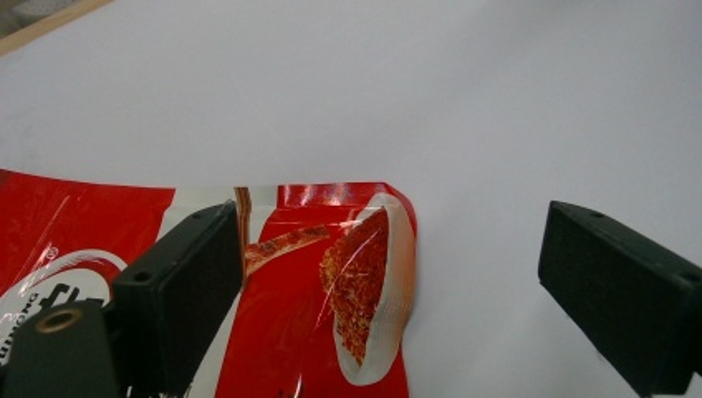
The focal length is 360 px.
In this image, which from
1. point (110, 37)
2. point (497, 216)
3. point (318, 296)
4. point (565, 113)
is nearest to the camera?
point (318, 296)

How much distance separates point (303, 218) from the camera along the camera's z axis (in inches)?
6.00

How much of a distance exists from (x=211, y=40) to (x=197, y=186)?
0.133m

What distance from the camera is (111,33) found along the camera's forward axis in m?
0.285

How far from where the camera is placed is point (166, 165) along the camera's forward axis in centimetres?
20.0

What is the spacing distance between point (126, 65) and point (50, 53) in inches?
3.11

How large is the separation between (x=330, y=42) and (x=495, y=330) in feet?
0.657

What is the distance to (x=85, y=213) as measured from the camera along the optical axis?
178 mm

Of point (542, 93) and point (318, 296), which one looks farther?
point (542, 93)

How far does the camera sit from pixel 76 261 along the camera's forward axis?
0.165 m

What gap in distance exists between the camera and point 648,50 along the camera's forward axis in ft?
0.652

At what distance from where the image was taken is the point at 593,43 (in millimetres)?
207

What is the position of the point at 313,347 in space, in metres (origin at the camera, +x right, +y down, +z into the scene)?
(-0.012, 0.050, 0.119)

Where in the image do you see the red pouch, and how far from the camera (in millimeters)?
(331, 281), 130 millimeters

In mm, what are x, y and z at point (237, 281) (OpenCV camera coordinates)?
(-30, 22, 95)

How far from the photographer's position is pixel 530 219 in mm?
154

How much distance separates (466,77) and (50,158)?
0.253 m

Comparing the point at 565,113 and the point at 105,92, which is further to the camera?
the point at 105,92
